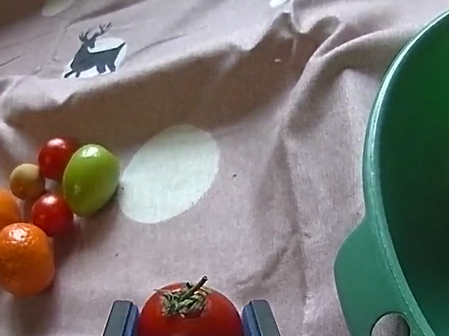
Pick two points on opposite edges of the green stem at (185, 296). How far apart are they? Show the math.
Actual size ~ 1.1 cm
Edges: (162, 296), (207, 296)
Size in the image = 207 - 162 = 45 px
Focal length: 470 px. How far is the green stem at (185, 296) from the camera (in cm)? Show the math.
Distance = focal length * actual size / size in the image = 470 * 1.1 / 45 = 11.5 cm
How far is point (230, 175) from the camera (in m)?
0.27
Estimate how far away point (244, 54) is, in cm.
27.8
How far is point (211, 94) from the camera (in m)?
0.29
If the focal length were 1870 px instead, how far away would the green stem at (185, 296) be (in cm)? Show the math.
Distance = focal length * actual size / size in the image = 1870 * 1.1 / 45 = 45.7 cm
